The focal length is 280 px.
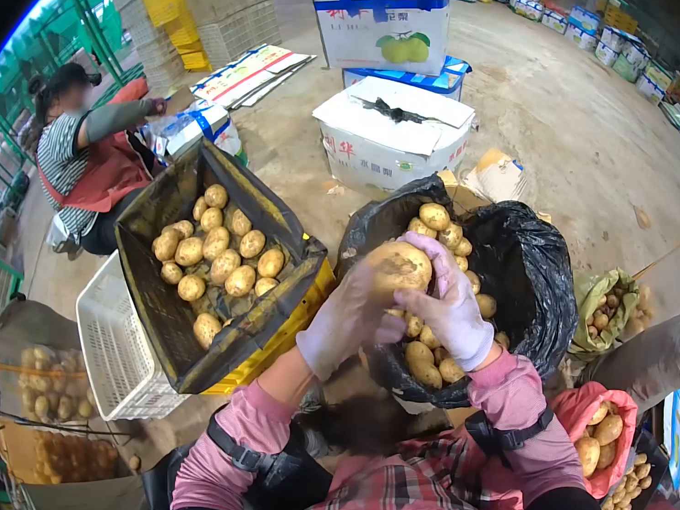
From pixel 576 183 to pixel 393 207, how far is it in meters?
1.17

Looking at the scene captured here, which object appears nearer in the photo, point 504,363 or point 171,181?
point 504,363

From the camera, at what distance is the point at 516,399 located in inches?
9.54

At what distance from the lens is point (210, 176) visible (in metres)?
0.83

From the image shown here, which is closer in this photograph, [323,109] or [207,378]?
[207,378]

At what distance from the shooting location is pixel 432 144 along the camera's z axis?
0.70 m

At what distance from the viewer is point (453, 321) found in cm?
26.8

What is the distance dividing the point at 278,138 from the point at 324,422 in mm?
1268

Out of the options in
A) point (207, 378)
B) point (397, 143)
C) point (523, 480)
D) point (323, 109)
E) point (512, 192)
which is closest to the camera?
point (523, 480)

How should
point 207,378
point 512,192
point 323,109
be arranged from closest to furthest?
point 207,378 → point 512,192 → point 323,109

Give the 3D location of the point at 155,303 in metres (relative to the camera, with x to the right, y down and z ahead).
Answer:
(-0.470, 0.110, 0.594)

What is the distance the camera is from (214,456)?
245 mm

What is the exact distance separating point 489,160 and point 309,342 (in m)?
0.61

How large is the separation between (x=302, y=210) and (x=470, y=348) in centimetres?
93.8

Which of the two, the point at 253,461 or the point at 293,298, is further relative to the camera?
the point at 293,298

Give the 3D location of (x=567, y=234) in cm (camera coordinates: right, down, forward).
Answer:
(94.9, -11.4, 90.0)

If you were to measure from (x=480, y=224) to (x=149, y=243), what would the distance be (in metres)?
1.01

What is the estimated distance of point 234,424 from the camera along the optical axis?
26.6 cm

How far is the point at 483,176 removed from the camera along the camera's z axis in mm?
605

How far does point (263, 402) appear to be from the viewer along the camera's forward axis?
0.28 meters

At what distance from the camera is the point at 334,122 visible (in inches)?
32.37

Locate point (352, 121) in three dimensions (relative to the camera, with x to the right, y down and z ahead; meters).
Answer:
(0.032, -0.418, 0.813)

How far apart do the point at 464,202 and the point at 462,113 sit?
0.35 metres
